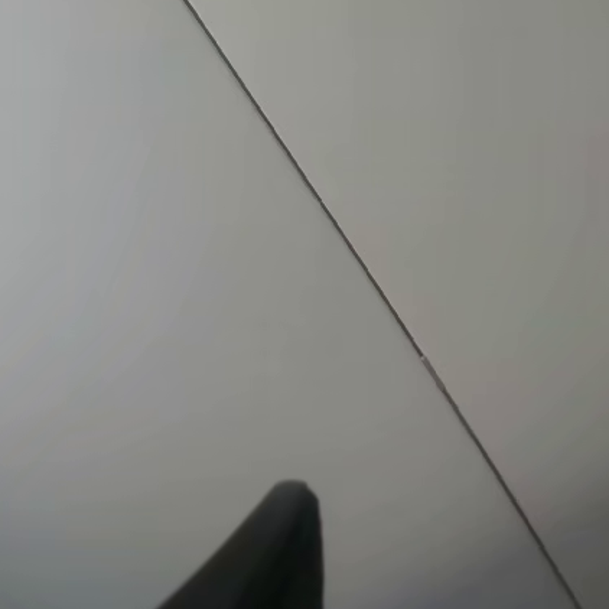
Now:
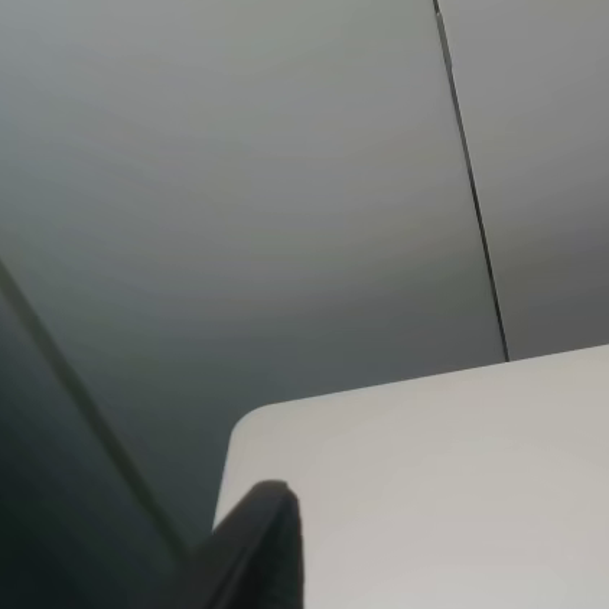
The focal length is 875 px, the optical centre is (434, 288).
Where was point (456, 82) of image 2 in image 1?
[467, 406]
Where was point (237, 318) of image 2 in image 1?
out of view
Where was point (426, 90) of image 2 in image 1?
[441, 421]
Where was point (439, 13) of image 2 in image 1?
[432, 360]
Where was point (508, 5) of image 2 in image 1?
[493, 336]
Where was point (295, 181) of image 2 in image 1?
[344, 525]
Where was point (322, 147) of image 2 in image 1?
[361, 492]
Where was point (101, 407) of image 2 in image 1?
out of view
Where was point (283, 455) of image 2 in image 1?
out of view
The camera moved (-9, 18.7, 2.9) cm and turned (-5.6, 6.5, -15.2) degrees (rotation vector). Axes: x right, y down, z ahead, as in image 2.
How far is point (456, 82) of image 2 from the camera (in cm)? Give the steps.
Same point in image 1: (467, 406)
Lens distortion: small
With the camera's turn undone = (467, 406) rotated by (5.6, -6.5, 15.2) degrees = (348, 312)
Disparity in y = 312 - 82 = 230 px
Pixels from centre = 312 - 288 = 24 px
Depth = (focal length * move down - pixels from centre * move ahead) / disparity = (875 * 18.7 - 24 * 2.9) / 230 = (16362.5 - 69.6) / 230 = 16292.9 / 230 = 70.8 cm
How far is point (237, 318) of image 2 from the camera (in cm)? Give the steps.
Same point in image 1: out of view, so can't triangulate
Estimated depth ~ 84.9 cm
